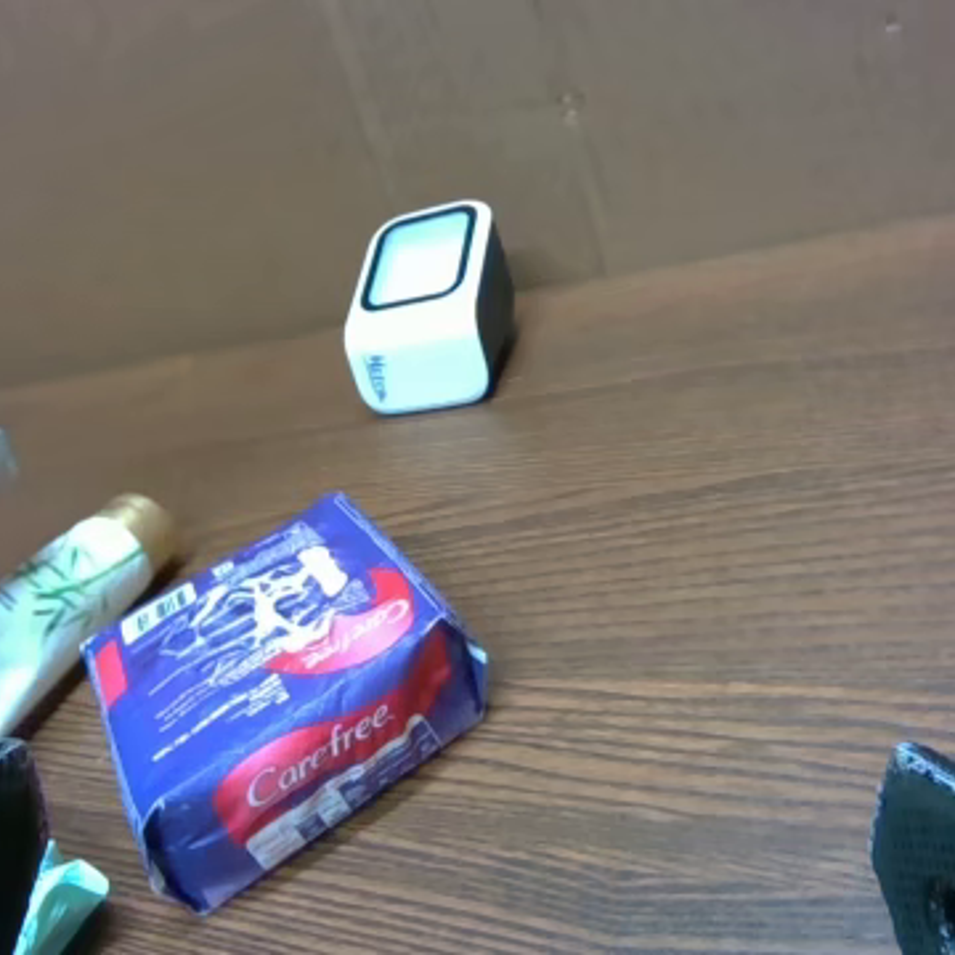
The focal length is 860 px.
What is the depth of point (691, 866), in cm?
25.3
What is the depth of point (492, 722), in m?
0.323
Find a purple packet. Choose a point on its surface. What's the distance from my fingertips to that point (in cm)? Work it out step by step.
Where the fingertips would meet: at (451, 790), depth ~ 9.5 cm
Purple packet: at (287, 677), depth ~ 29.5 cm
Forward = object depth - fingertip depth = 29.5 - 9.5 = 20.0 cm
Right of the fingertips ~ -5.7 cm
Down from the fingertips ~ 3.5 cm
Straight-line distance = sqrt(forward**2 + right**2 + down**2) = sqrt(20.0**2 + (-5.7)**2 + 3.5**2) = 21.1 cm
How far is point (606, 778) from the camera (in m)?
0.287
